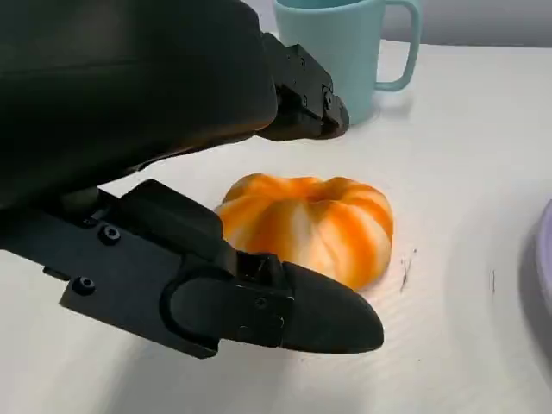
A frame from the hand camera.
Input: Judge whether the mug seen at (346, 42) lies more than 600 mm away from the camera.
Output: no
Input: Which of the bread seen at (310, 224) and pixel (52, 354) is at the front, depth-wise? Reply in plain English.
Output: From the camera's viewpoint, the closer of the bread seen at (310, 224) and pixel (52, 354) is the bread seen at (310, 224).
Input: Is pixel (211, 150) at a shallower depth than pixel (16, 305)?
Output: no
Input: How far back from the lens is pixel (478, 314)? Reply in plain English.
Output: The distance from the camera to pixel (478, 314) is 174 mm.
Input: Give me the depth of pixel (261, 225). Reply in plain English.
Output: From where the picture was taken, pixel (261, 225) is about 162 mm away.
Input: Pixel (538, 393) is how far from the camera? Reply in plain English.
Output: Looking through the camera, pixel (538, 393) is about 147 mm away.
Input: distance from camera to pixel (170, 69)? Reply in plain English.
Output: Looking through the camera, pixel (170, 69) is about 63 mm away.
